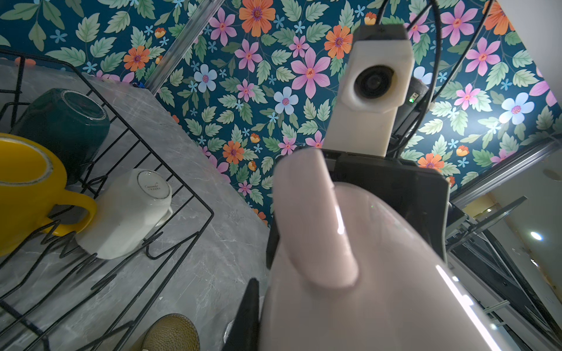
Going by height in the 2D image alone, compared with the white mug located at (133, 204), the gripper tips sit lower.
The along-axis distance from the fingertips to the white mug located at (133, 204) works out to 14.1 cm.
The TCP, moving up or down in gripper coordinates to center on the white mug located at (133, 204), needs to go 5.0 cm down.
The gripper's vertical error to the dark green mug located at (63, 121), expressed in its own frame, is 3.9 cm up.
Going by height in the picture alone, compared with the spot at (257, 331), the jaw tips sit higher.
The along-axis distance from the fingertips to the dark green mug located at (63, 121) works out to 17.2 cm.
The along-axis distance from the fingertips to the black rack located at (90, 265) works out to 12.3 cm.
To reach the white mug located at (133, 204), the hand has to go left.
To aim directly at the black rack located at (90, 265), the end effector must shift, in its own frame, down.
